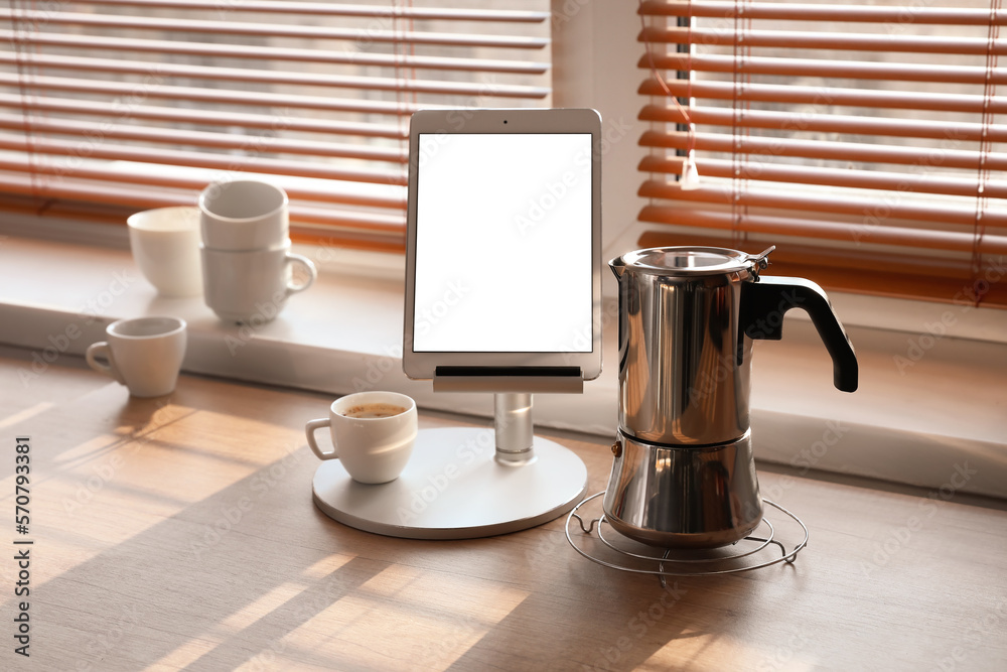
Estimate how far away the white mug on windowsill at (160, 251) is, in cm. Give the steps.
Endpoints: (166, 207), (166, 295)
Physical size ≈ 13.4 cm
Apparent size = 295 - 207 = 88 px
Focal length ≈ 1040 px
Distance from the camera = focal length · physical size / apparent size = 1040 · 13.4 / 88 = 158.4 cm
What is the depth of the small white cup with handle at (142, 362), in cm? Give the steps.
Endpoints: (85, 356), (184, 356)
Physical size ≈ 12.7 cm
Apparent size = 184 - 85 = 99 px
Distance from the camera = focal length · physical size / apparent size = 1040 · 12.7 / 99 = 133.4 cm
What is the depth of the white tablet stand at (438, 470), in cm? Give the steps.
Endpoints: (345, 525), (555, 442)
Physical size ≈ 23.3 cm
Apparent size = √((555 - 345)² + (525 - 442)²) = 226 px
Distance from the camera = focal length · physical size / apparent size = 1040 · 23.3 / 226 = 107.2 cm
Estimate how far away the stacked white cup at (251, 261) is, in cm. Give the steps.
Endpoints: (254, 180), (254, 325)
Physical size ≈ 20.2 cm
Apparent size = 325 - 180 = 145 px
Distance from the camera = focal length · physical size / apparent size = 1040 · 20.2 / 145 = 144.9 cm
